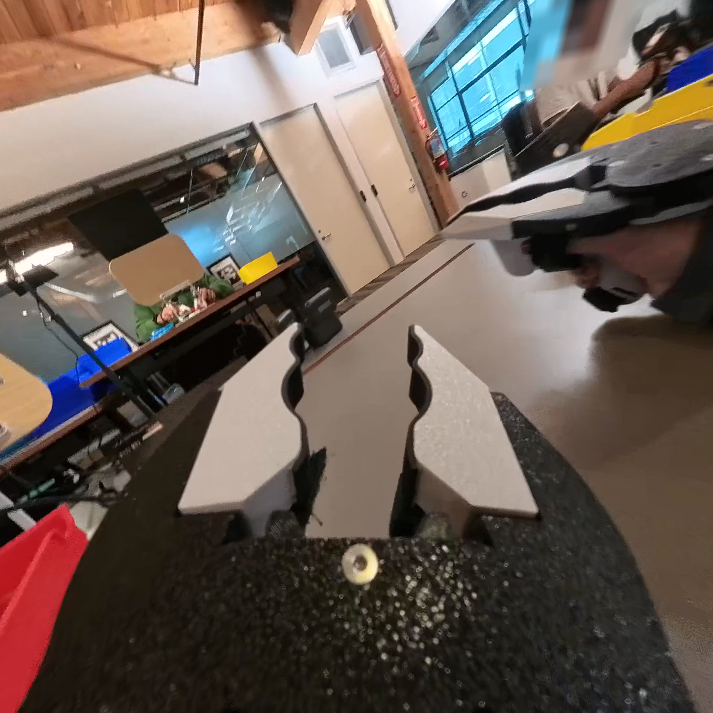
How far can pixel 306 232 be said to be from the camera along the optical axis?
4113 millimetres

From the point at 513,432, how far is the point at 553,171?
0.776ft

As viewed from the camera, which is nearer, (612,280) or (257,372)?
(257,372)

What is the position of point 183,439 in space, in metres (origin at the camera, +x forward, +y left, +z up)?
(0.076, 0.044, -0.021)

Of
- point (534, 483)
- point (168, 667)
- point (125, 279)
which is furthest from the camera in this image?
point (125, 279)

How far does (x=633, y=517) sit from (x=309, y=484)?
211mm

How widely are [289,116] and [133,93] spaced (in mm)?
1665

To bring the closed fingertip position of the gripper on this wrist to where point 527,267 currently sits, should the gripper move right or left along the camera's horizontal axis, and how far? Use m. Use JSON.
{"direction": "right", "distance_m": 0.136}

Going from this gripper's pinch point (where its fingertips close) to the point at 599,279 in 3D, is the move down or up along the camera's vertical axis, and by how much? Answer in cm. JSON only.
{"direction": "up", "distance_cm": 4.2}

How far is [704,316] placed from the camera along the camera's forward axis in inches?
7.44

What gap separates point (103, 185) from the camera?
302.1cm

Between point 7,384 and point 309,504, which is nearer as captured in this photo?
point 309,504

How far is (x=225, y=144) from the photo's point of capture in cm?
353.1

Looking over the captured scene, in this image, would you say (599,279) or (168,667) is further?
(599,279)

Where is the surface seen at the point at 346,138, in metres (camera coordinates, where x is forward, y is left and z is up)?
(4.212, 0.144, 3.072)

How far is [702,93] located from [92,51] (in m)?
4.469

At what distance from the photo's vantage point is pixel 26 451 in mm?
1228

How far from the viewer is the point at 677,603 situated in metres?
0.108

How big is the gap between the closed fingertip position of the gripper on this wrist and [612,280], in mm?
200

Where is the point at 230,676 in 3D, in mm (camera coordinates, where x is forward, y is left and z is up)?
(39, 16, -42)

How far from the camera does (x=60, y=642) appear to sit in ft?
0.146

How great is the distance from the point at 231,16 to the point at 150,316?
371.2cm

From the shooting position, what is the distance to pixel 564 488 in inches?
2.58

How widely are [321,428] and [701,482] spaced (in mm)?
276

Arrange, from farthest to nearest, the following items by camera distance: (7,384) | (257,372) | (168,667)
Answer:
(7,384) > (257,372) > (168,667)

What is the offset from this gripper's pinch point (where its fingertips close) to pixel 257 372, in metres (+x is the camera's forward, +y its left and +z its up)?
(-0.052, 0.033, -0.021)

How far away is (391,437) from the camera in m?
0.260
